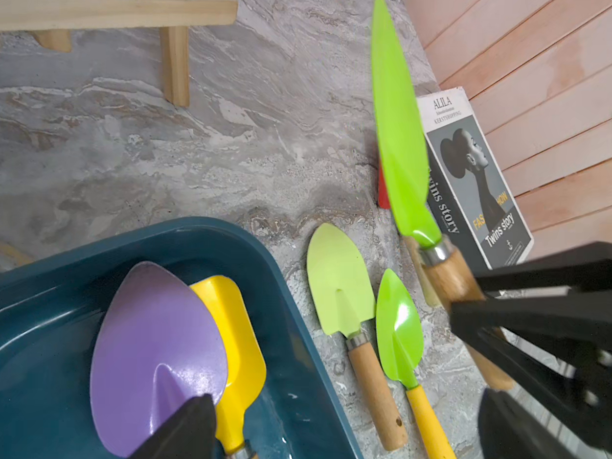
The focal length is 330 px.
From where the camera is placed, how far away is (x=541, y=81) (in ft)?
1.572

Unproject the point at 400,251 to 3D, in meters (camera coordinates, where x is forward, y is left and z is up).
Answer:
(0.382, -0.114, -0.025)

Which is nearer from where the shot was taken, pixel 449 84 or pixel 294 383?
pixel 294 383

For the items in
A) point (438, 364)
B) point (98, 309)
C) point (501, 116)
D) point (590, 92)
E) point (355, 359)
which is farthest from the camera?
point (501, 116)

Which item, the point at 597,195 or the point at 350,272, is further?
the point at 597,195

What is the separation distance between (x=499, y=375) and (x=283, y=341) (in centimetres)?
13.1

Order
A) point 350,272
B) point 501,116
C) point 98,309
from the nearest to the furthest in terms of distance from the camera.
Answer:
1. point 98,309
2. point 350,272
3. point 501,116

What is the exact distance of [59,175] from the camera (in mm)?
226

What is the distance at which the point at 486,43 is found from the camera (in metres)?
0.518

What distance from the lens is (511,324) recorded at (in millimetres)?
145

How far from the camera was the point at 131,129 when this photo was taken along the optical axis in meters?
0.255

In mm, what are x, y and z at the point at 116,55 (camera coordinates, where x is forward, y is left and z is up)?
(263, 139, 123)

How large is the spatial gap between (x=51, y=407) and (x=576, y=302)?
26.4 cm

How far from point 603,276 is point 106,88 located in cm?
33.0

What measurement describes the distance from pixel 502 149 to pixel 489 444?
0.585m

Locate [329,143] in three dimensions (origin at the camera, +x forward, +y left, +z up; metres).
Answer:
(0.362, -0.028, 0.089)

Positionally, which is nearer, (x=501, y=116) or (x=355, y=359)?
(x=355, y=359)

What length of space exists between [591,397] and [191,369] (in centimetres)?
21.5

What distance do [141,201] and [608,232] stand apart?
64.1 centimetres

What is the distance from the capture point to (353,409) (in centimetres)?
29.4

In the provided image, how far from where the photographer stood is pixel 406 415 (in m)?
0.322

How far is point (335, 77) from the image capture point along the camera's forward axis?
39.9 cm

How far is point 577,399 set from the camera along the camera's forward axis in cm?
13.8
